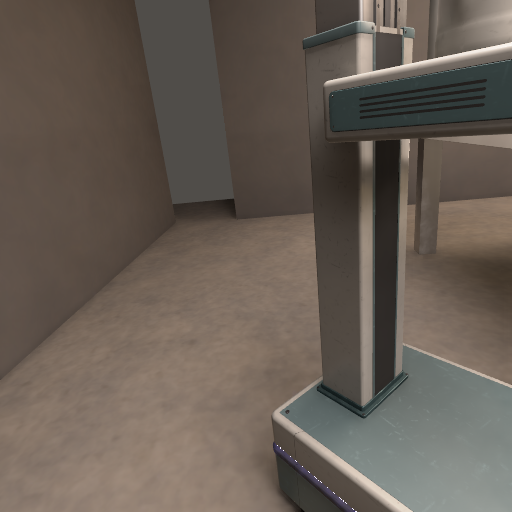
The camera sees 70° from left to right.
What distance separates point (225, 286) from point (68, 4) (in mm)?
1879

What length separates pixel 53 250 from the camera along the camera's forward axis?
1831 millimetres

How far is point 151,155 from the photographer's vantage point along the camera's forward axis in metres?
3.22

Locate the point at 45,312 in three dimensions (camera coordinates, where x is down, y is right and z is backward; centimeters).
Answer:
(27.0, -100.7, -174.1)

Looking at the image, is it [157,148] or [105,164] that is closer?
[105,164]

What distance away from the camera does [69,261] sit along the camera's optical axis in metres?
1.95

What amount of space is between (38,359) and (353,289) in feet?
4.85

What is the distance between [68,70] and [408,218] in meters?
2.60

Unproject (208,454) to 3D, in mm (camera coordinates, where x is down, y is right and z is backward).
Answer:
(553, -132, -1014)

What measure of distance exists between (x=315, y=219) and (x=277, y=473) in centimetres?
60.2

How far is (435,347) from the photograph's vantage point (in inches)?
53.29

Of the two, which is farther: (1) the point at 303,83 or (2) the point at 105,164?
(1) the point at 303,83

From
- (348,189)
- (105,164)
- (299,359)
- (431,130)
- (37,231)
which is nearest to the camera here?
(431,130)

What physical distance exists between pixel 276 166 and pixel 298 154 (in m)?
0.23

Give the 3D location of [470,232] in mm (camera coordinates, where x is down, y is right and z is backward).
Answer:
(-161, 1474, -2501)

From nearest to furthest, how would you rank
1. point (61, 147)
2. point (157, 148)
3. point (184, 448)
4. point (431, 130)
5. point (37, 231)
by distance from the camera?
point (431, 130) → point (184, 448) → point (37, 231) → point (61, 147) → point (157, 148)

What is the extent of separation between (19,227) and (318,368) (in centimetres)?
141.6

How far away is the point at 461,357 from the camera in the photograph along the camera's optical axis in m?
1.28

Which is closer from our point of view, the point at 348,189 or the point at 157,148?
the point at 348,189

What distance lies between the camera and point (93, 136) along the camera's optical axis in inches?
89.98

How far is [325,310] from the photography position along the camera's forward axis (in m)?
0.76

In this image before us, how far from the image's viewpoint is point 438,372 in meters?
0.86

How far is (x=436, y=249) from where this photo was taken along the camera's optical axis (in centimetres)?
227.3
